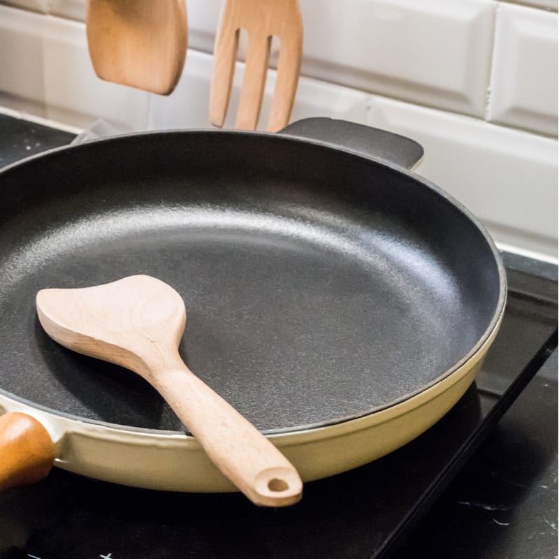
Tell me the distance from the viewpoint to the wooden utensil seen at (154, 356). 67.5 cm
